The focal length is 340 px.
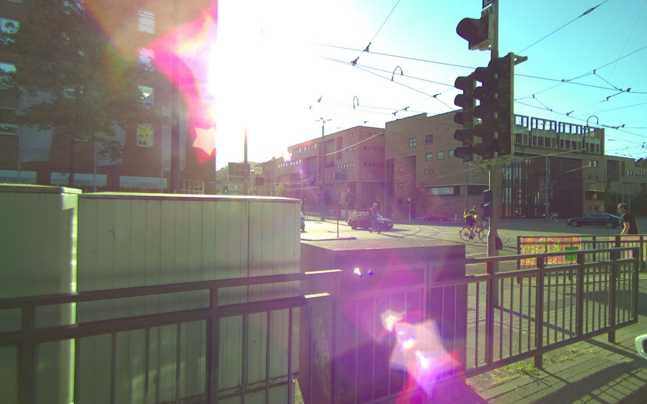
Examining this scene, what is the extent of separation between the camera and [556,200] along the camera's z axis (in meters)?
65.9

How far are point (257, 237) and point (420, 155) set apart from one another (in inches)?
2301

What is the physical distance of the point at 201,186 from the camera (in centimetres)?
2982

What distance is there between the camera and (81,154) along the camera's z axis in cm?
2345

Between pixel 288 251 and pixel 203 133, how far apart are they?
18982 mm

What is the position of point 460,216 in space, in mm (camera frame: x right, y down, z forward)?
(7321, 743, 17886)

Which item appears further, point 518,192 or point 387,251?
point 518,192

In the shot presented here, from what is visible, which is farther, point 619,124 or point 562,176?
point 562,176

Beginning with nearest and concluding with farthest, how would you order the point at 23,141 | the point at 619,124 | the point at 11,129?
1. the point at 619,124
2. the point at 23,141
3. the point at 11,129

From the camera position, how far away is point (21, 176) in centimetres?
2169

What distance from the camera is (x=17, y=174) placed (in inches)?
850

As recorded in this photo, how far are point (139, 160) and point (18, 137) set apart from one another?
7373mm

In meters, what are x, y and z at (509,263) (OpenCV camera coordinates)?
(5.35, 1.70, 9.59)

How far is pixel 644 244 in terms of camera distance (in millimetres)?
8145

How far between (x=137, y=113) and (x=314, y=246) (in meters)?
8.35

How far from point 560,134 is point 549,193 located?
15323 millimetres

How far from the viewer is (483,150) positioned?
4839mm

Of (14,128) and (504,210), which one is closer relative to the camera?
(14,128)

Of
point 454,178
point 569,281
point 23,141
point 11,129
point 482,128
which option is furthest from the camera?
point 454,178

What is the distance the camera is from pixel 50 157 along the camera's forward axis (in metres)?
22.7

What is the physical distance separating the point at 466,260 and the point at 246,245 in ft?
26.8

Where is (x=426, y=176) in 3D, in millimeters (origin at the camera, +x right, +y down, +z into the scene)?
(21039, -5012, 68542)

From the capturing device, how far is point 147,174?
25391 millimetres
